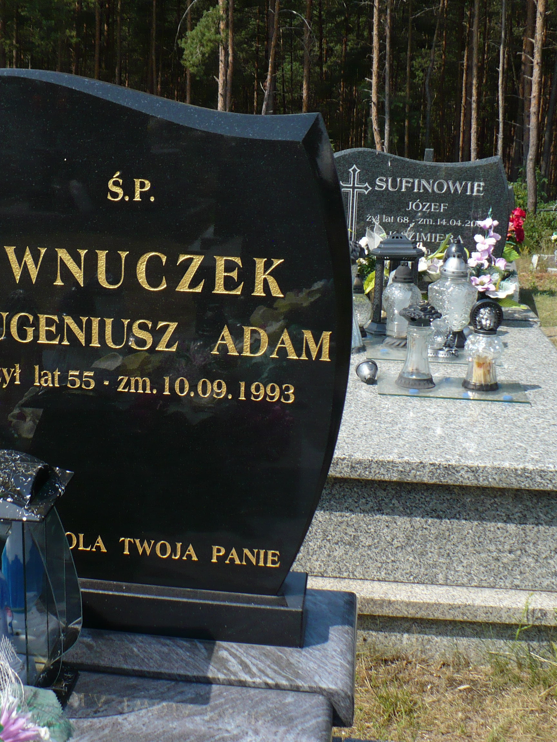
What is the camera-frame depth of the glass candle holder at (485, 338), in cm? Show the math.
Opposite edges: (490, 299), (477, 390)
Actual size across the line of sight ≈ 27.1 cm
Apparent size = sqrt((490 - 477)^2 + (390 - 299)^2) = 92 px
Focal length ≈ 1060 px
Depth = focal length * actual size / apparent size = 1060 * 27.1 / 92 = 312.2 cm
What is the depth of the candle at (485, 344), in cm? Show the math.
Opposite edges: (488, 298), (480, 391)
Actual size across the line of sight ≈ 27.2 cm
Apparent size = sqrt((488 - 480)^2 + (391 - 298)^2) = 93 px
Depth = focal length * actual size / apparent size = 1060 * 27.2 / 93 = 310.0 cm
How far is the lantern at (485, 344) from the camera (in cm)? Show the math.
Opposite edges: (487, 298), (480, 390)
Actual size across the line of sight ≈ 27.2 cm
Apparent size = sqrt((487 - 480)^2 + (390 - 298)^2) = 92 px
Depth = focal length * actual size / apparent size = 1060 * 27.2 / 92 = 313.4 cm
